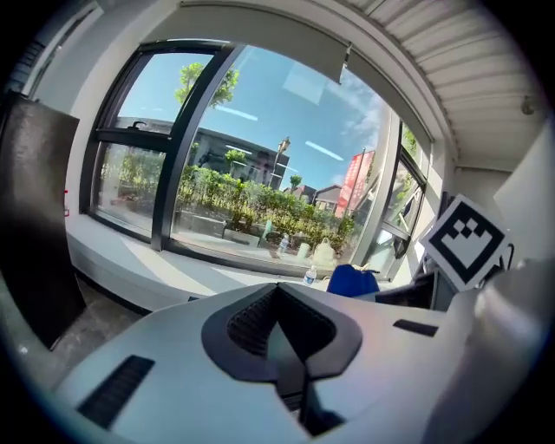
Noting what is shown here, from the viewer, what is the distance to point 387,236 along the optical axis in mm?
1483

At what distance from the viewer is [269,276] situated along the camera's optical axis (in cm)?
92.9

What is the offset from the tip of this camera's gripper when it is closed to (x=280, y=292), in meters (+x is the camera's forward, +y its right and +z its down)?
(-0.011, -0.005, 0.005)

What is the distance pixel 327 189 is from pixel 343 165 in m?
0.291

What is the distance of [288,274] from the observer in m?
1.020

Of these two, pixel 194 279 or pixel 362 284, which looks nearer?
pixel 362 284

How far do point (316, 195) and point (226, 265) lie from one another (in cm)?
88.9

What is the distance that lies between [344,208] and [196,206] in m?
1.254

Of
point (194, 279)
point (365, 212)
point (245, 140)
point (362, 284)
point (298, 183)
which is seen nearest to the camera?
point (362, 284)

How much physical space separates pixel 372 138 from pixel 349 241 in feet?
3.775

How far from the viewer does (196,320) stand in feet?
0.169

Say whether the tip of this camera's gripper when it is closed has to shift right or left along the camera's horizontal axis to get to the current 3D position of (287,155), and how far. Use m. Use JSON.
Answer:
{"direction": "right", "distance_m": 0.075}

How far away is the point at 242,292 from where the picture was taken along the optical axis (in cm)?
9.0

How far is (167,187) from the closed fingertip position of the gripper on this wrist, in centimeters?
86.1

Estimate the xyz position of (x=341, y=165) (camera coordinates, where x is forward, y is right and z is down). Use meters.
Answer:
(1.056, 0.580, -0.499)

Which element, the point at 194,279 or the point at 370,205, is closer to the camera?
the point at 194,279

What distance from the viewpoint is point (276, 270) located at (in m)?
0.989

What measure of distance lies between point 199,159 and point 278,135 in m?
0.583

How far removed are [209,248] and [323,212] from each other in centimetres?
96.7

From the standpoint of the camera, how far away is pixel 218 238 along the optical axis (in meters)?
0.920

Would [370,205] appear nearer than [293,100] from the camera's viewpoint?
No

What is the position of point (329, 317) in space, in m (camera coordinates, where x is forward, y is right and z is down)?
(0.058, 0.028, 0.052)

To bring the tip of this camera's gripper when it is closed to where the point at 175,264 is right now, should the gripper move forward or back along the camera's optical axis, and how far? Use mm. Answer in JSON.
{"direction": "forward", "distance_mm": 553}

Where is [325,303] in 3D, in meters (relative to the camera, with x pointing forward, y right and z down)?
(0.072, 0.031, 0.052)

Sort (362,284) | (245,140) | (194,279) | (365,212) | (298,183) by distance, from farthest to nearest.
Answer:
(365,212), (298,183), (245,140), (194,279), (362,284)

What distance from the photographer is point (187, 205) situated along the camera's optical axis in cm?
80.6

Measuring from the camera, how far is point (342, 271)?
0.193m
